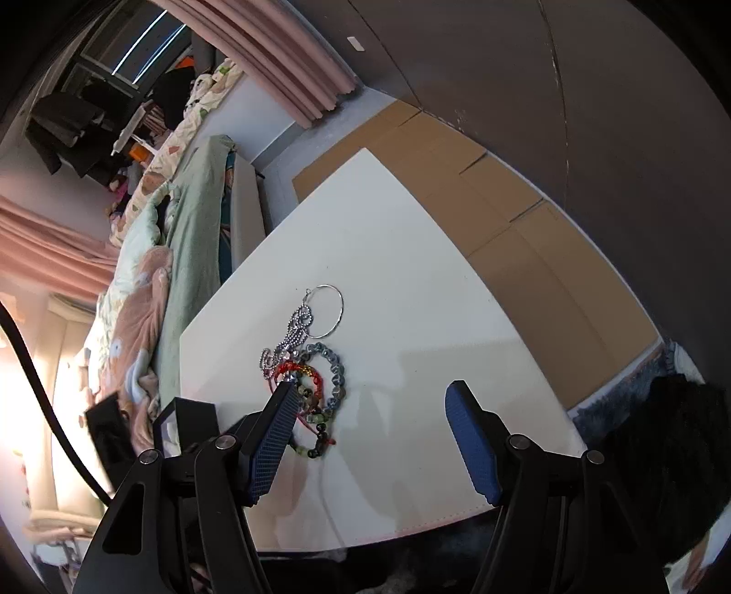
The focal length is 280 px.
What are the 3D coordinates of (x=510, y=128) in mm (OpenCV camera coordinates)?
(342, -454, 512)

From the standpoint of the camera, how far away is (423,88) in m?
0.743

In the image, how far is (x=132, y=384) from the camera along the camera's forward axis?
412 millimetres

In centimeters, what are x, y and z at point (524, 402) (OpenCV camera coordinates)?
(8.9, 5.1, 14.1)

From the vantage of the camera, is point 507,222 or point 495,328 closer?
point 495,328

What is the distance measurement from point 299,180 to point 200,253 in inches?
30.88

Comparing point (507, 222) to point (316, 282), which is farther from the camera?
point (507, 222)

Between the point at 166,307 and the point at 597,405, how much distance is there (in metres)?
0.973

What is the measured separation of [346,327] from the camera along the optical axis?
23.3 cm

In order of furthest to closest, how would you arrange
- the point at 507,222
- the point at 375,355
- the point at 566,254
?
the point at 507,222 → the point at 566,254 → the point at 375,355

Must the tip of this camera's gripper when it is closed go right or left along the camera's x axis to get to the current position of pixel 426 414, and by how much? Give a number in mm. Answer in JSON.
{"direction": "right", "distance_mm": 35}

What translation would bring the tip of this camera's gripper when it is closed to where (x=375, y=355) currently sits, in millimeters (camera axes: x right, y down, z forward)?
(3, -6, 80)

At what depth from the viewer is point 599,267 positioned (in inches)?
18.64

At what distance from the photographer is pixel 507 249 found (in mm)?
609

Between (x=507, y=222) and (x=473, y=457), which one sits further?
(x=507, y=222)

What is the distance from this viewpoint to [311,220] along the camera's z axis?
305 millimetres

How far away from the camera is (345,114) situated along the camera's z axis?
126.1 centimetres

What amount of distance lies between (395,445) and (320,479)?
0.252ft

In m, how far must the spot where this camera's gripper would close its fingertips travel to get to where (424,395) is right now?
0.063

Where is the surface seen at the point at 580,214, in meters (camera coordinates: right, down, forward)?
(0.484, -0.232, 0.487)

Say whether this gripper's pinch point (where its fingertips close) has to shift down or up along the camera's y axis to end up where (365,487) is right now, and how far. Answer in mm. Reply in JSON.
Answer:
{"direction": "down", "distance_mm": 89}

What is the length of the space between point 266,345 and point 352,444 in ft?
0.481

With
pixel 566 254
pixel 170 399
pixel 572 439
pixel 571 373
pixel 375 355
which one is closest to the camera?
pixel 572 439

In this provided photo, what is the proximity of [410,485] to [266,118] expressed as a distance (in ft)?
5.949

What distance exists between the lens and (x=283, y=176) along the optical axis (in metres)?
1.346

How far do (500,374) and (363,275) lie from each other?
138 millimetres

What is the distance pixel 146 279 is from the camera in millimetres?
595
